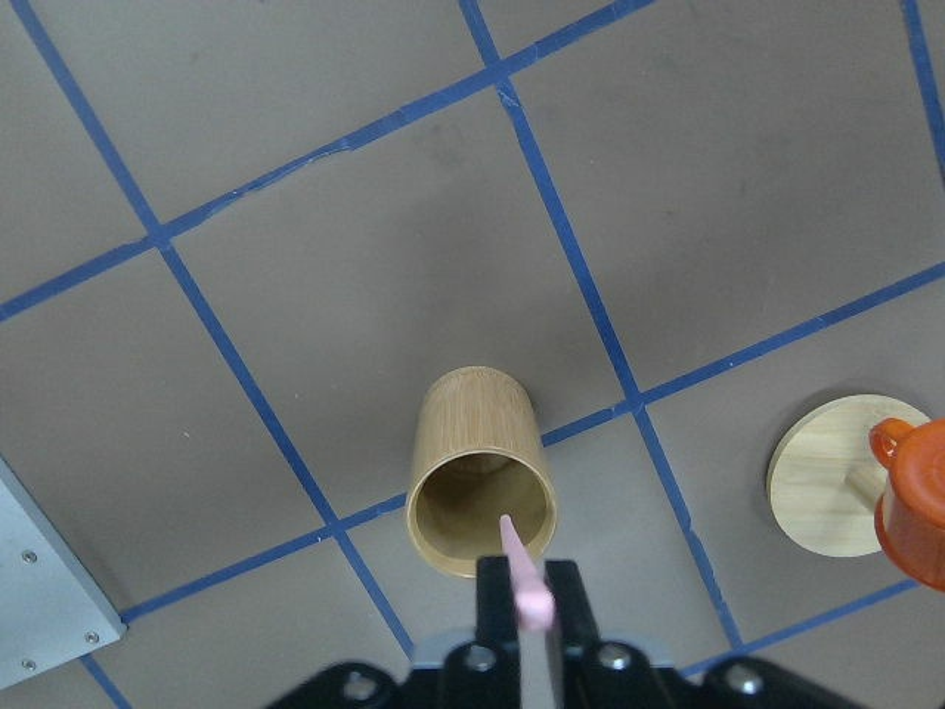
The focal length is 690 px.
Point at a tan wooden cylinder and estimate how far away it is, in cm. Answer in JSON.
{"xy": [480, 468], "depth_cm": 45.9}
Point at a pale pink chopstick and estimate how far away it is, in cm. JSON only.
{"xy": [533, 597], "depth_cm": 14.5}
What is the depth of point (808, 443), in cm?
47.6
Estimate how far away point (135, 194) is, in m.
0.431
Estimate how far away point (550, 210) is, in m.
0.437
